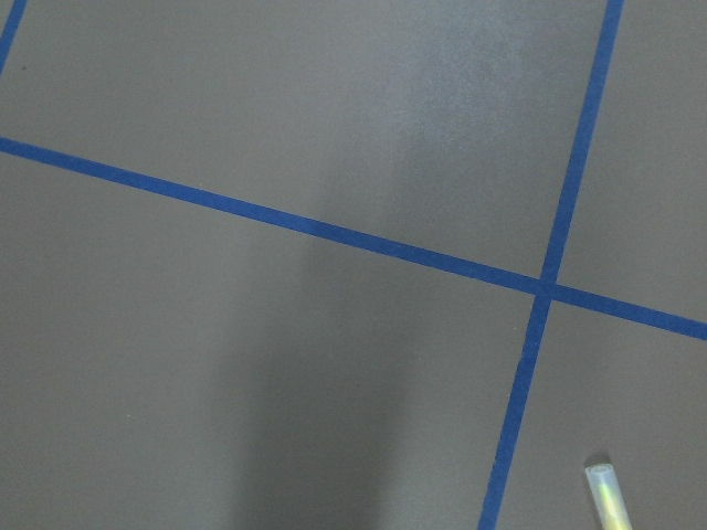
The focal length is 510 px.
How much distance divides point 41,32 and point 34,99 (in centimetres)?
5.1

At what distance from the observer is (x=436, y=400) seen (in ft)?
1.031

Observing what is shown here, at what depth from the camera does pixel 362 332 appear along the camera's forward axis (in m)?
0.323

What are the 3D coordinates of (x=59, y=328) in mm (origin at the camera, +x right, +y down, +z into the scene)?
(-194, 42, 339)

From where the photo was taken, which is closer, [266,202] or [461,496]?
[461,496]

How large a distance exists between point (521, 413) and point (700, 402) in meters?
0.104

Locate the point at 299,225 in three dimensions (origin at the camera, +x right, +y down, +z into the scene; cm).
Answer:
(-3.4, -2.5, 33.3)

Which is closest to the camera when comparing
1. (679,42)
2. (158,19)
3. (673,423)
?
(673,423)

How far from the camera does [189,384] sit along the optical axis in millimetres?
328

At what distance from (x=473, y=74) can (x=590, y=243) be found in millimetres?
132

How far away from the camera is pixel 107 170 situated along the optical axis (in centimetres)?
34.8

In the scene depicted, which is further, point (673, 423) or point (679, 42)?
point (679, 42)

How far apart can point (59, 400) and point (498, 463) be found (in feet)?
0.925

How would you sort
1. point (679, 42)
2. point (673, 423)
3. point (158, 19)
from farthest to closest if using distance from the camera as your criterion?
point (158, 19)
point (679, 42)
point (673, 423)

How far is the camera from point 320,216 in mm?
333

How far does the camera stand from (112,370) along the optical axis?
0.333 metres

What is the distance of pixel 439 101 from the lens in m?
0.335

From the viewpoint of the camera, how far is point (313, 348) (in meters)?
0.324

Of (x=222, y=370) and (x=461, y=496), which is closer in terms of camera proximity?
(x=461, y=496)

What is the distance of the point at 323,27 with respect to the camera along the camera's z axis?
347 millimetres

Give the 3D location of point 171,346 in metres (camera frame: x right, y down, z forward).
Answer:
(-0.117, 0.053, 0.331)

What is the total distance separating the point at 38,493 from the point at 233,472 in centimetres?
12.9

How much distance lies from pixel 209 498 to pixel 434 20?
34.2 cm
